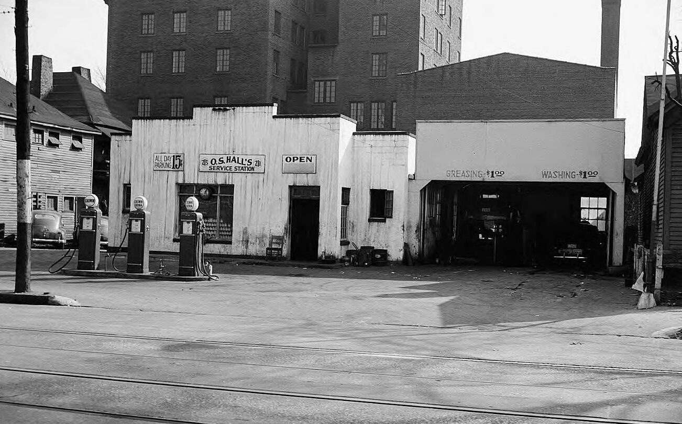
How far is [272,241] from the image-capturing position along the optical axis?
2806cm

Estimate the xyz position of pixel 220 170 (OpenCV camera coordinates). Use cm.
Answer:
(-455, -156, 2881)

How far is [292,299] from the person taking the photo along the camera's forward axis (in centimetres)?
1714

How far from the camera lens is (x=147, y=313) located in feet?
46.9

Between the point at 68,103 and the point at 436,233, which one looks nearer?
the point at 436,233

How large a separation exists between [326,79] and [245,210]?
3356cm

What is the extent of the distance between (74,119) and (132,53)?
1300 centimetres

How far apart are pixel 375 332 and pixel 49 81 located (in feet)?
159

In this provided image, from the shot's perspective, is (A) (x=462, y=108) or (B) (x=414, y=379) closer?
(B) (x=414, y=379)

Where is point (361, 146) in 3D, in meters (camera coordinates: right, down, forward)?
(0.77, -2.51, 29.09)

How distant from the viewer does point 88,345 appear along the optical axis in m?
10.0

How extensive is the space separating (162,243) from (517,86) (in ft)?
85.4

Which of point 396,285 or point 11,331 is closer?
point 11,331

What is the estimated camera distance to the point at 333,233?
1088 inches

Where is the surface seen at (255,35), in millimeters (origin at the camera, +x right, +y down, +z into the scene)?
(-6701, -13792, 59594)

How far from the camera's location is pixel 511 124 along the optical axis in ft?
90.2

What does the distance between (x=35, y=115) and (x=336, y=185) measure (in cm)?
2373

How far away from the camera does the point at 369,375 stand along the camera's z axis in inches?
338

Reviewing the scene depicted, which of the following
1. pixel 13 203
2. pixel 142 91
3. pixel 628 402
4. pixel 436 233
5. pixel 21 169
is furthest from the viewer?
pixel 142 91

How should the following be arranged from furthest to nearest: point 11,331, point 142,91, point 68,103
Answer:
point 142,91 > point 68,103 > point 11,331

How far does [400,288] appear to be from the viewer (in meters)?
20.1

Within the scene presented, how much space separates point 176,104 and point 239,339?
53269mm

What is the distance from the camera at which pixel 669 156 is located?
19.0m
